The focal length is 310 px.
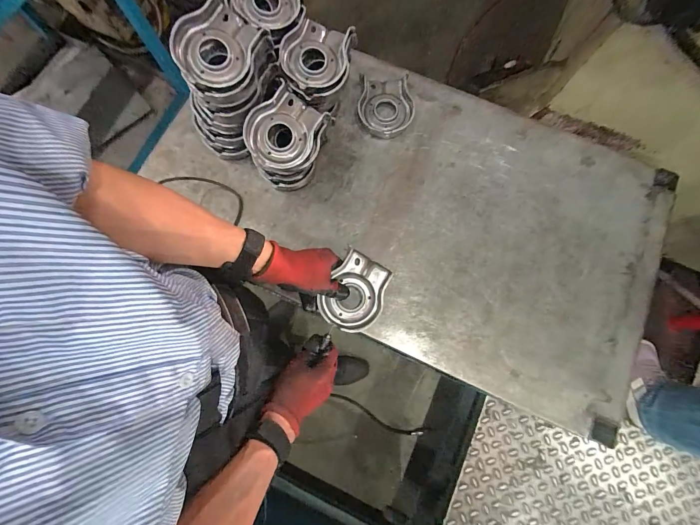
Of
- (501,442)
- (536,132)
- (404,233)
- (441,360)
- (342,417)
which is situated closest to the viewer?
(441,360)

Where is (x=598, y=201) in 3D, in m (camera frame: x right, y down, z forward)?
(0.447, -0.109, 0.552)

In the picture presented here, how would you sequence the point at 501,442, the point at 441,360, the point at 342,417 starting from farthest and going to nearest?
the point at 342,417 → the point at 501,442 → the point at 441,360

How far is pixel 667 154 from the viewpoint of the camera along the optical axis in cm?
59.4

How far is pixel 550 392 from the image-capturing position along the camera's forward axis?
0.479 m

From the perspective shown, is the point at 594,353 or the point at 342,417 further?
the point at 342,417

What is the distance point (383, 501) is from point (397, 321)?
95.2cm

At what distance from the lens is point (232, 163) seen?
571 mm

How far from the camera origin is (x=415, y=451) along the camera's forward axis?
1114 millimetres

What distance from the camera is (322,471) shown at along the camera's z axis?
3.665 ft

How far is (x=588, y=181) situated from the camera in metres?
0.561

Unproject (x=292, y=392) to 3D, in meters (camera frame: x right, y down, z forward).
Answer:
(-0.078, 0.176, 0.416)

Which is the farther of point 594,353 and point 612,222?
point 612,222

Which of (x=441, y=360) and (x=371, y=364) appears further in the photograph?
(x=371, y=364)

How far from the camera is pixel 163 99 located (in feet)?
4.287

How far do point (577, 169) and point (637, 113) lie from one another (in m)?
0.142

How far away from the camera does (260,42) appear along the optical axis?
44.4 cm

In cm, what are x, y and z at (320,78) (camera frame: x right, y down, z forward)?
(-4.8, -29.9, 49.9)

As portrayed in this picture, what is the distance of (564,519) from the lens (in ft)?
2.651

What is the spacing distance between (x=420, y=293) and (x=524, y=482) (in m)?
0.732

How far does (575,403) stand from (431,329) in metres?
0.244

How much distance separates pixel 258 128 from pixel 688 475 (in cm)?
137.5

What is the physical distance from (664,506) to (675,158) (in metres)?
0.908
